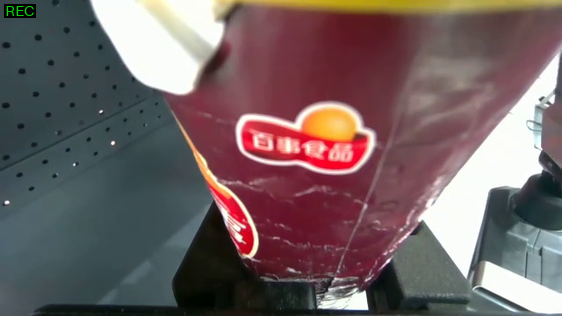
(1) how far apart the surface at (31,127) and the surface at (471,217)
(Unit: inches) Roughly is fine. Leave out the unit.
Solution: 25
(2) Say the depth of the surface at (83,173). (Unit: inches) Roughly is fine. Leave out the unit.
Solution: 13
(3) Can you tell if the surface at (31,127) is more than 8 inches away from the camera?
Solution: Yes.
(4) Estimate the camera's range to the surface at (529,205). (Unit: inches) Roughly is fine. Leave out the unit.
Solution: 19
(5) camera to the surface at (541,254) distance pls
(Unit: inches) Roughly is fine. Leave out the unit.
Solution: 18
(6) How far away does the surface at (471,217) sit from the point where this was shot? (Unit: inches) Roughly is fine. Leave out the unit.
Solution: 19
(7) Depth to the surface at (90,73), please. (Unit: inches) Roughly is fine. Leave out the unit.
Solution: 12
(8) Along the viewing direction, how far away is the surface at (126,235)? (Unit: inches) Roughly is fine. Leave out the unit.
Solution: 12
